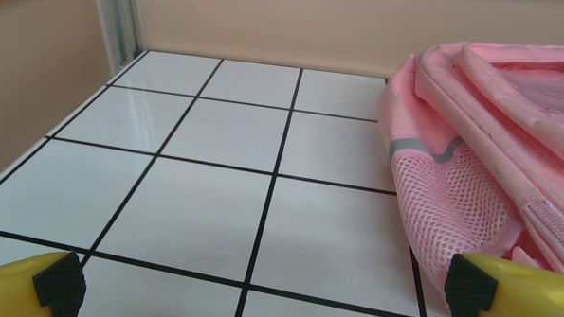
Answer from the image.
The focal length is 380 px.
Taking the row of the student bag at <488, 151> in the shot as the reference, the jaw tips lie below it.
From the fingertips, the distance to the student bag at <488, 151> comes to 16 centimetres.
